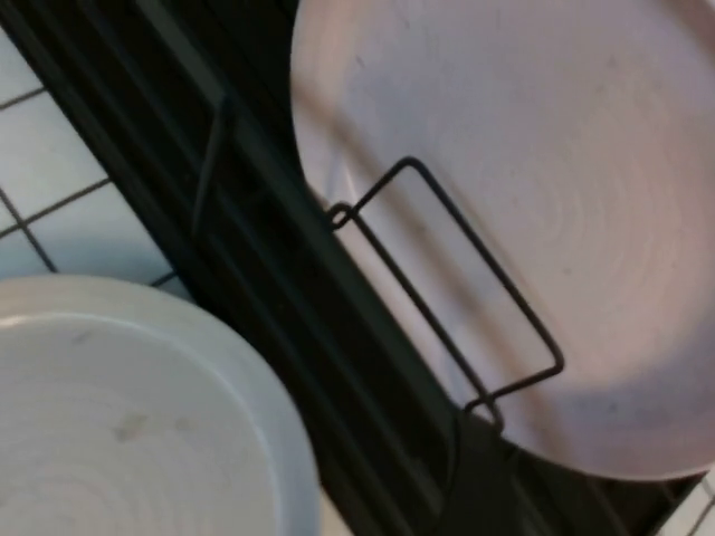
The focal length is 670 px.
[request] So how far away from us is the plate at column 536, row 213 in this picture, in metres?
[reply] I'd estimate 0.240 metres.
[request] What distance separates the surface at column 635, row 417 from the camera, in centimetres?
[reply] 23.2 centimetres or so.
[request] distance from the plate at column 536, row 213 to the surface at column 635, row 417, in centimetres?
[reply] Roughly 7.7 centimetres.
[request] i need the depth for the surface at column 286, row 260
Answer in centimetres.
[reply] Maybe 29.6 centimetres.
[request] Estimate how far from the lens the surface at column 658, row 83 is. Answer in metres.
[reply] I'd estimate 0.198 metres.
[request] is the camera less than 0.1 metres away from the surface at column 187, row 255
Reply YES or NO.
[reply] NO.
